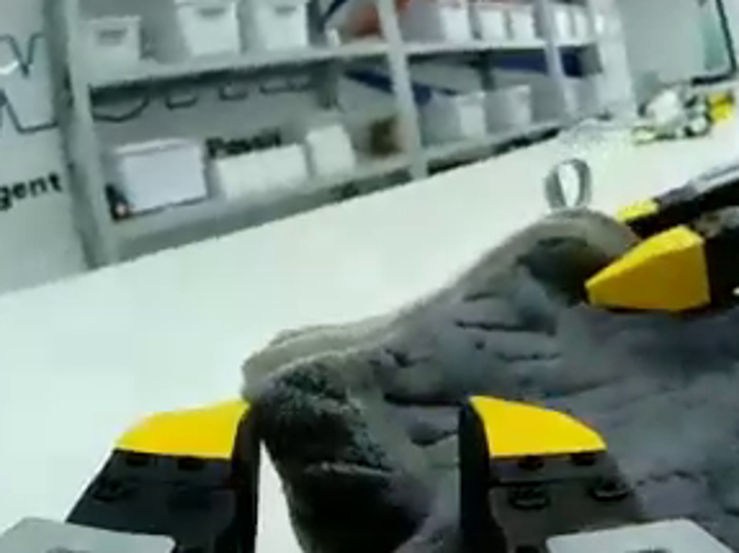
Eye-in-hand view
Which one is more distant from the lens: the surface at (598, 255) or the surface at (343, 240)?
the surface at (343, 240)

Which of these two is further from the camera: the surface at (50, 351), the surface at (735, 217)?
the surface at (50, 351)

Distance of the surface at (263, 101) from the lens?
roughly 275.2 cm

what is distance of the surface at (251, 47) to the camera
roughly 203.9 cm

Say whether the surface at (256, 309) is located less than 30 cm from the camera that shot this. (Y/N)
N

